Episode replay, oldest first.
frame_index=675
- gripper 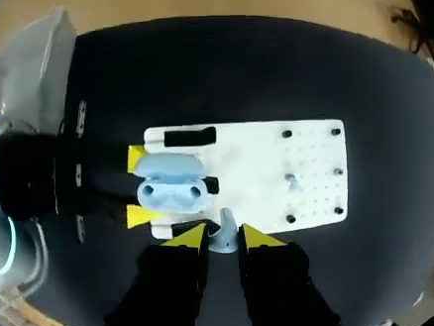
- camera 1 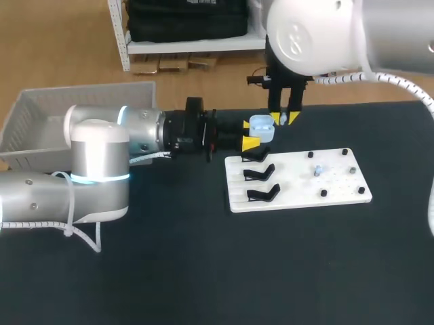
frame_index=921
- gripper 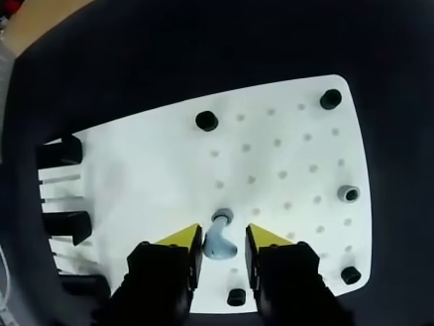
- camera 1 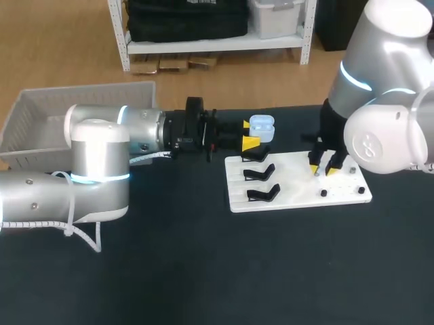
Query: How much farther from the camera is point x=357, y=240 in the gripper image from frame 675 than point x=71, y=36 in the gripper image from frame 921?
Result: 10.2 cm
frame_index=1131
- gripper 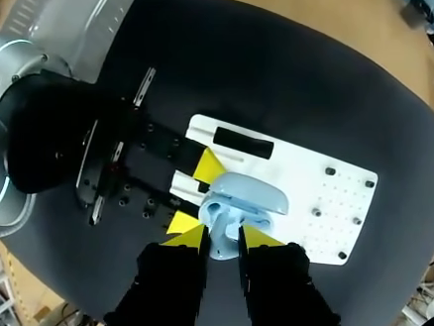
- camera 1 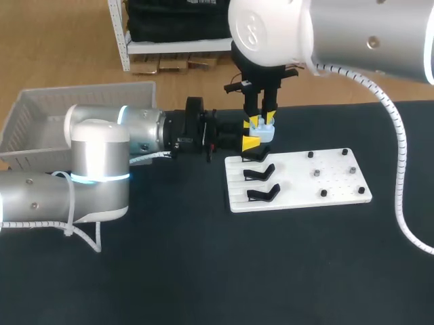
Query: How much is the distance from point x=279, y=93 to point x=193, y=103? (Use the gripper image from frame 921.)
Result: ~5.7 cm
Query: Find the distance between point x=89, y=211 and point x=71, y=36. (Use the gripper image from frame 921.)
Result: ~21.2 cm
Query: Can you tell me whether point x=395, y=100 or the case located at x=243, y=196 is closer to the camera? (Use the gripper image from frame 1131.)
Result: the case located at x=243, y=196
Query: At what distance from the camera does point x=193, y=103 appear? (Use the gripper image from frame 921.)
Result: ~13.8 cm
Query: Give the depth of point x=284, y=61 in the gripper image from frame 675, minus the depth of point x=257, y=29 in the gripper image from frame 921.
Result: 14.8 cm
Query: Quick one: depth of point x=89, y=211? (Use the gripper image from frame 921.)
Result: ~15.3 cm
